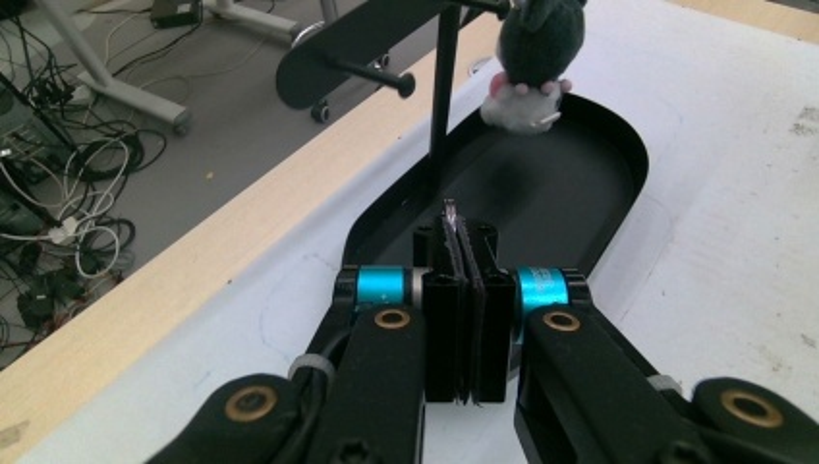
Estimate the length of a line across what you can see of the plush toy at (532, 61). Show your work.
True size ≈ 5.0 cm
Edge pixels: (497, 53), (564, 70)
Apparent size = √((564 - 497)² + (70 - 53)²) = 69 px
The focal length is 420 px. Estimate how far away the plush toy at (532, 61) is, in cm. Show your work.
Distance = focal length × true size / apparent size = 420 × 5.0 / 69 = 30.4 cm
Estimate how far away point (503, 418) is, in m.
0.26
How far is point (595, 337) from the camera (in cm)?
6.8
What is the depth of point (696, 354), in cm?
27.4
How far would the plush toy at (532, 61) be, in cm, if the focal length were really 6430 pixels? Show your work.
Distance = focal length × true size / apparent size = 6430 × 5.0 / 69 = 465.9 cm
